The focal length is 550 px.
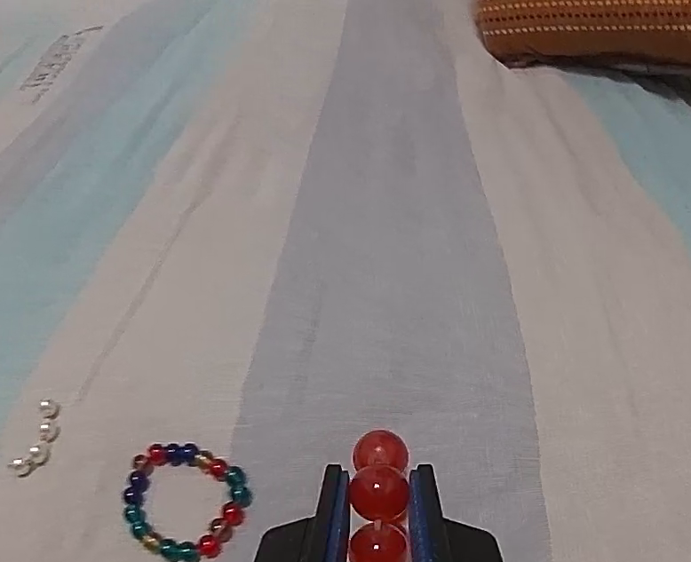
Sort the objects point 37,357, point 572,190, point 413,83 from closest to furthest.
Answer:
point 37,357, point 572,190, point 413,83

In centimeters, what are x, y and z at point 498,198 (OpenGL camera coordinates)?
(11.6, 6.5, -40.7)

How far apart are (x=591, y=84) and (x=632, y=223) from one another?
0.305 metres

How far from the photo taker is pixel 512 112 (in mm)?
534

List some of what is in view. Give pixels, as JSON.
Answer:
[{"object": "multicoloured bead bracelet", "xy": [186, 503]}, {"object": "red bead bracelet", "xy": [378, 542]}]

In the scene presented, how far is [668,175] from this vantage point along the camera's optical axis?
42.8cm

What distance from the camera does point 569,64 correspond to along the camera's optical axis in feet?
2.083

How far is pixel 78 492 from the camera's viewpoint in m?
0.242

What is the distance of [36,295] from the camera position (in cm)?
37.2

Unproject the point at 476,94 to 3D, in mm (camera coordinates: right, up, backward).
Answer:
(142, 211, -574)

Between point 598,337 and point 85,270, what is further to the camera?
point 85,270

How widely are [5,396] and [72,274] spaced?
0.388 feet

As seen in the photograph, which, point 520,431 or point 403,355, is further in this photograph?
point 403,355

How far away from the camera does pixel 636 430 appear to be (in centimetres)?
24.0

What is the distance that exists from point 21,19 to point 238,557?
4.285 feet

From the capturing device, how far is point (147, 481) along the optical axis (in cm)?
24.5

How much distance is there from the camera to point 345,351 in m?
0.299

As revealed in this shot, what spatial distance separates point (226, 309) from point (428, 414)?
0.476ft
